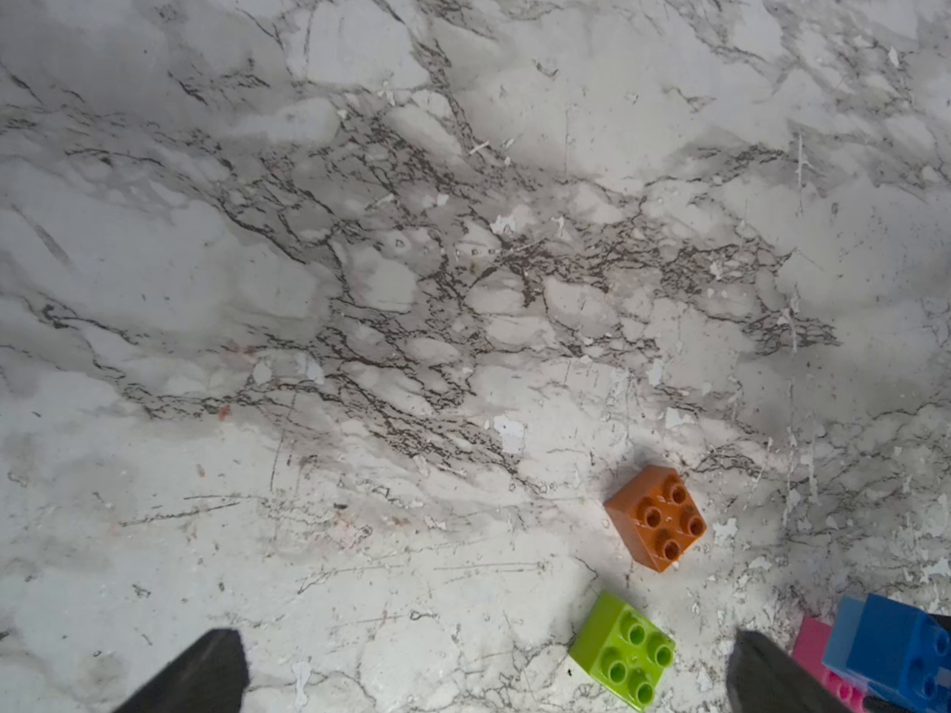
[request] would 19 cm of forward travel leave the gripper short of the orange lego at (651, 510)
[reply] no
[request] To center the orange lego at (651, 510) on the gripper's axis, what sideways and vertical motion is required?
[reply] 7.6 cm to the right and 6.2 cm down
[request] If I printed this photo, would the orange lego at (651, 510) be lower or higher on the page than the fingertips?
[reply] higher
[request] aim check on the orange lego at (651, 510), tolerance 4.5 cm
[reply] no
